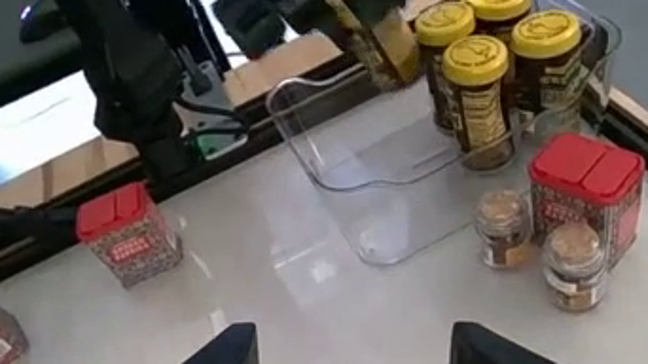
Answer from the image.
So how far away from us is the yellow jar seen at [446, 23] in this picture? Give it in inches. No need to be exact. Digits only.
20

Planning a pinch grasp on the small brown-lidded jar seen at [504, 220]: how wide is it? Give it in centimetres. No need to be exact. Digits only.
4

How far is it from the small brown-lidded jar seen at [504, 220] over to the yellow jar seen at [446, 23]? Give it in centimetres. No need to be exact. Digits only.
18

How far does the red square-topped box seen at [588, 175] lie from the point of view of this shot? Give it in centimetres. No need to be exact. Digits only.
41

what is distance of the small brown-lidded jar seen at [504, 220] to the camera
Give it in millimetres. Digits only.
443

